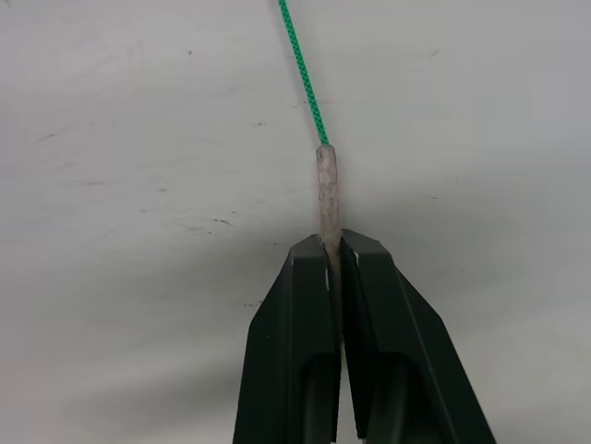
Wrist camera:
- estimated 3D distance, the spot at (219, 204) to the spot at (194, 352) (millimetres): 43
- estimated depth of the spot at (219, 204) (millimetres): 99
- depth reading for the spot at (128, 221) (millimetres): 98
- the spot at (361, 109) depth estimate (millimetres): 99
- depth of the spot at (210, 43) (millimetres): 96
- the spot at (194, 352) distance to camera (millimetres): 103
